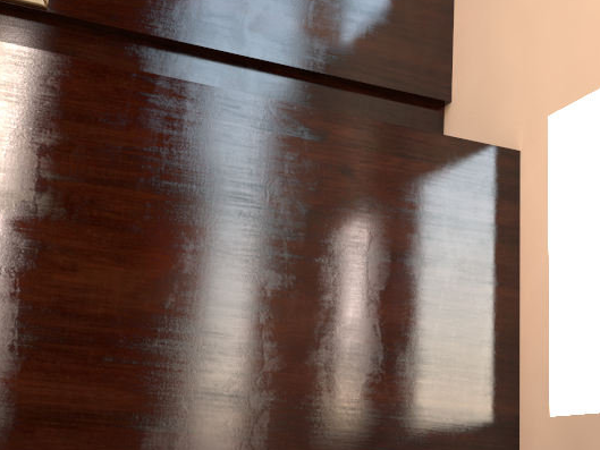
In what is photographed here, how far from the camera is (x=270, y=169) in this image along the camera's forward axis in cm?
360

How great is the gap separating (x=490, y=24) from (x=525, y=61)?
41 centimetres

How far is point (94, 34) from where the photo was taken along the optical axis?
4169 millimetres

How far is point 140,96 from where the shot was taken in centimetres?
348

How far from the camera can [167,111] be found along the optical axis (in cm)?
351

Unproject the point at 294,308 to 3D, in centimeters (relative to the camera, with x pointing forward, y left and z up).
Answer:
(352, 2, -29)

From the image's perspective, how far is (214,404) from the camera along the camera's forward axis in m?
3.35

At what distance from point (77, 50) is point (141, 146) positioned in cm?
90

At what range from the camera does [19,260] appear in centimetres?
323

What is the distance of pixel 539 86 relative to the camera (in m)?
3.94

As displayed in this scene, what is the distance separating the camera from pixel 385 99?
460 centimetres

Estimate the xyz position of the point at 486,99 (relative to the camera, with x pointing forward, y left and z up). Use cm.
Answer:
(434, -81, 55)

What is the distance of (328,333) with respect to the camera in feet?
11.6

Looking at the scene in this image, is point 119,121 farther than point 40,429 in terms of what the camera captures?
Yes

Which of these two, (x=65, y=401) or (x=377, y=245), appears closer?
(x=65, y=401)

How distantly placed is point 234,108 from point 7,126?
0.78m

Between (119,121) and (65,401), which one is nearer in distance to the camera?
(65,401)

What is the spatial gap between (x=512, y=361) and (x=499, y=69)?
50.0 inches

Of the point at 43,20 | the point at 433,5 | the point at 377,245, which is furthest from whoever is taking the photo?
the point at 433,5

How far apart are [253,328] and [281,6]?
5.41 feet

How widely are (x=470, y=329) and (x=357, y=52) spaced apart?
145cm

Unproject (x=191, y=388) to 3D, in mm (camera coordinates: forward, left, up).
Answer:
(3336, 352, -527)

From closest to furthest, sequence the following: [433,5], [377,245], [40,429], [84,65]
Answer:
[40,429], [84,65], [377,245], [433,5]
